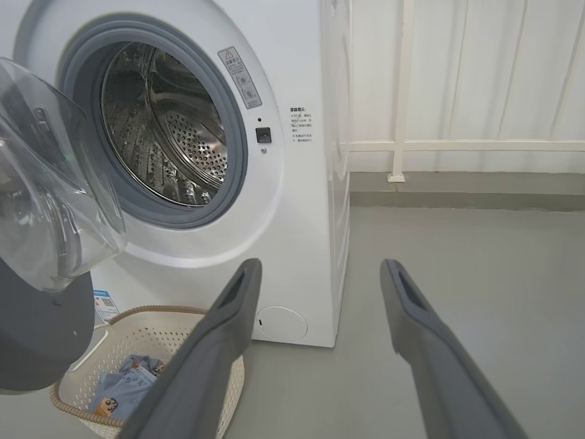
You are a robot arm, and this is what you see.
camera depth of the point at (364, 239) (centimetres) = 100.4
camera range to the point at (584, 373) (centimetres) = 50.8
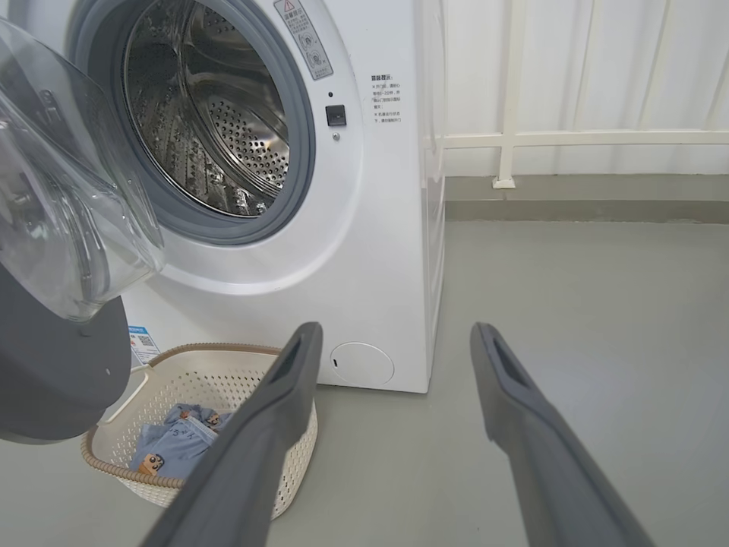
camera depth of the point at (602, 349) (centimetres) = 66.7
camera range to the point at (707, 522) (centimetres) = 41.1
